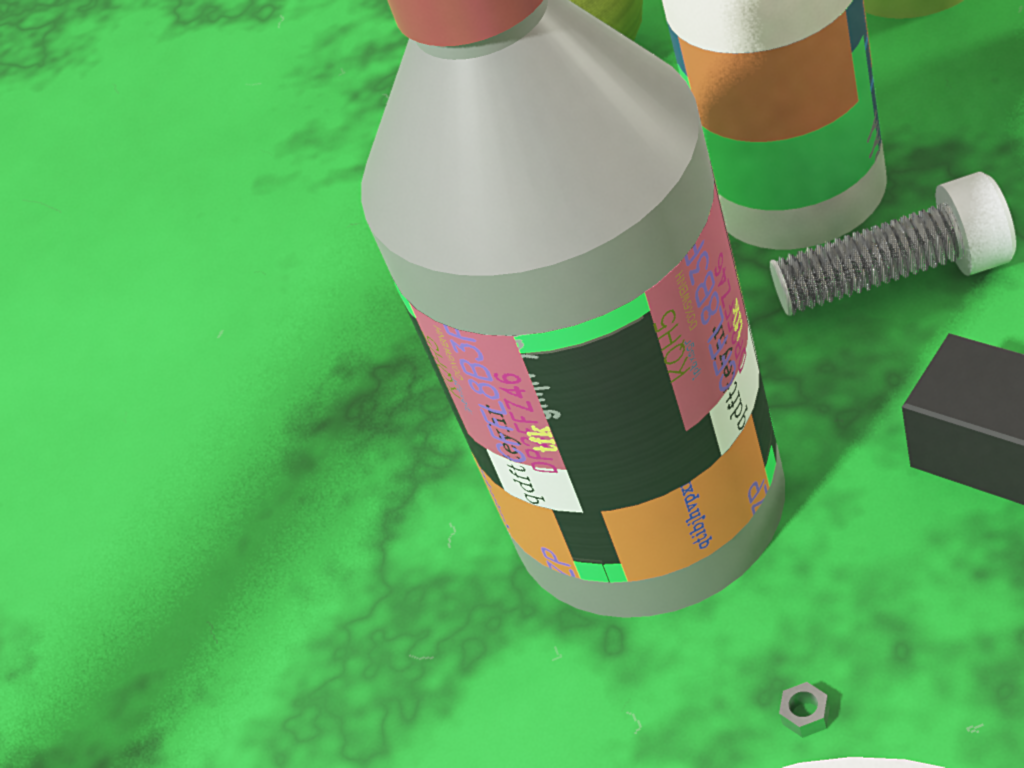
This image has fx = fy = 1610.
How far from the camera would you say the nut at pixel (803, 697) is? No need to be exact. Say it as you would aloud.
Three hundred fifty-three millimetres.
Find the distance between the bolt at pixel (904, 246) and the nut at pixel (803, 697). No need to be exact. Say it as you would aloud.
One hundred twenty-seven millimetres.
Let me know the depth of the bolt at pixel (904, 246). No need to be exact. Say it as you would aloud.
Four hundred fifteen millimetres.
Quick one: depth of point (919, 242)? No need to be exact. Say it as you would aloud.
Four hundred fourteen millimetres.
